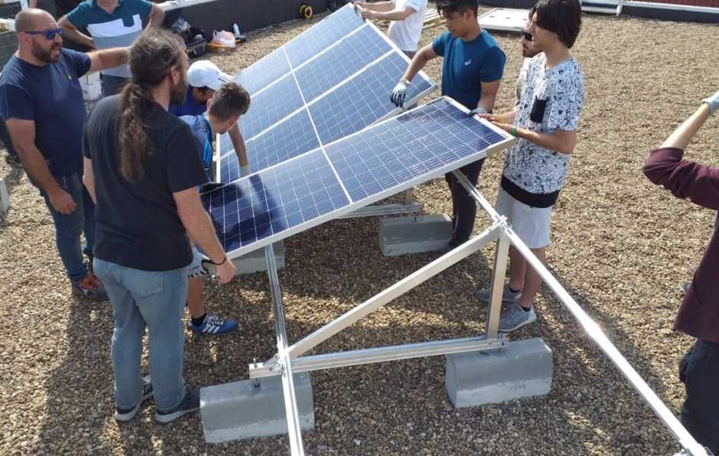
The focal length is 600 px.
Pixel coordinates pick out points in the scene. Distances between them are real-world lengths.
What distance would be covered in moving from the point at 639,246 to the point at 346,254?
9.16 ft

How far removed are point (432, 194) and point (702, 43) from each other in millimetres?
9292

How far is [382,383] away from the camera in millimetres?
4158

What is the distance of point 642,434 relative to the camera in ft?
12.2

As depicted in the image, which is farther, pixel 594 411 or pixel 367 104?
pixel 367 104

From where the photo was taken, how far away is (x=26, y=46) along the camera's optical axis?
13.5 feet

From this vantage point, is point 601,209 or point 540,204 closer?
point 540,204

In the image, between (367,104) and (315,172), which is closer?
(315,172)

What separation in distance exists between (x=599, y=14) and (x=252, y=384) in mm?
14744

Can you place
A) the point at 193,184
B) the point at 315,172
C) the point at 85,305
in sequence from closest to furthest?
the point at 193,184 → the point at 315,172 → the point at 85,305

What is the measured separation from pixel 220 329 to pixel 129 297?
123 centimetres

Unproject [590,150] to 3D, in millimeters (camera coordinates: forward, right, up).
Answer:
(7765, 2994, 1008)

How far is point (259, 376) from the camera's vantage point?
142 inches

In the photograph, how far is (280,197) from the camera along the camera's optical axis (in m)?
4.01

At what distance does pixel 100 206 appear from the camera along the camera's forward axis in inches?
126

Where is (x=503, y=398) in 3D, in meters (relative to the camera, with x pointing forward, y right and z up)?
(4.00, 0.96, -1.13)

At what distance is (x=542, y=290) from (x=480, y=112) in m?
1.79

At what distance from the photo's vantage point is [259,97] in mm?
6401

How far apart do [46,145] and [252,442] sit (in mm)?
2620

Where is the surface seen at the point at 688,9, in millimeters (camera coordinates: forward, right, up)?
(14431, 7906, 5254)

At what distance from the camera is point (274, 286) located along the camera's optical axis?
4480 millimetres

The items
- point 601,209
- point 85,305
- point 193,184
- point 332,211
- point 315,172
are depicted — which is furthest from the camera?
point 601,209

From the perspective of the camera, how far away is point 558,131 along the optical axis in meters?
3.71
